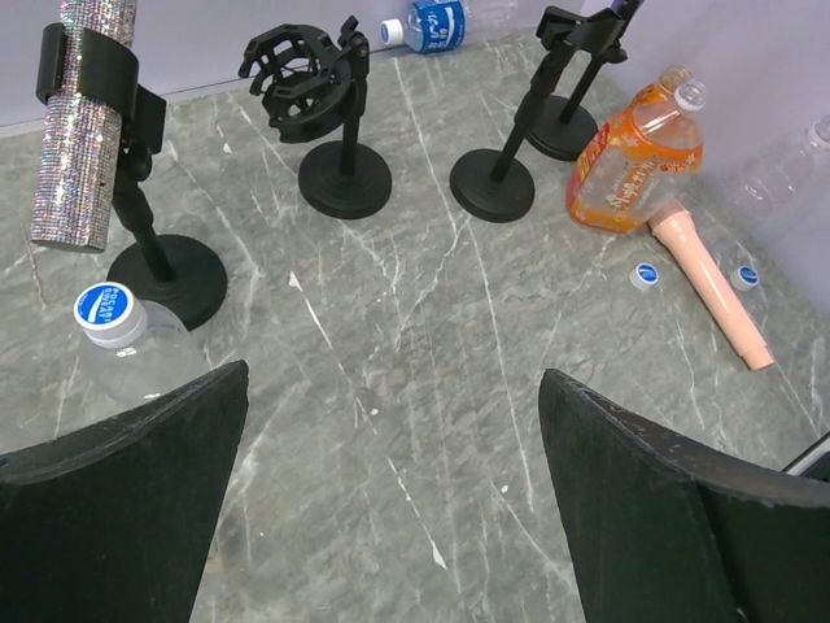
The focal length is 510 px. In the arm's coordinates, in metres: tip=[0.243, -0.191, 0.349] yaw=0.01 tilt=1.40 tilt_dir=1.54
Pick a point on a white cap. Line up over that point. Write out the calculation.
White cap: at (110, 314)
Spot straight below the gripper: (325, 521)
Error right in the picture ≈ -0.132 m
Error up in the picture ≈ 0.072 m
Picture right, in the arm's axes = (cos(yaw), sin(yaw)) = (cos(0.01), sin(0.01)) = (1.000, 0.010)
Picture up, in the arm's axes = (-sin(yaw), cos(yaw)) = (-0.010, 1.000)
Move = error right × picture right + error up × picture up = -0.132 × (1.000, 0.010) + 0.072 × (-0.010, 1.000) = (-0.133, 0.071) m
New position = tip + move = (0.243, -0.191) + (-0.133, 0.071) = (0.110, -0.120) m
Distance to move = √((-0.133)² + 0.071²) = 0.151 m
Lined up before the move (within 0.02 m)? 0.151 ≥ 0.02, so no
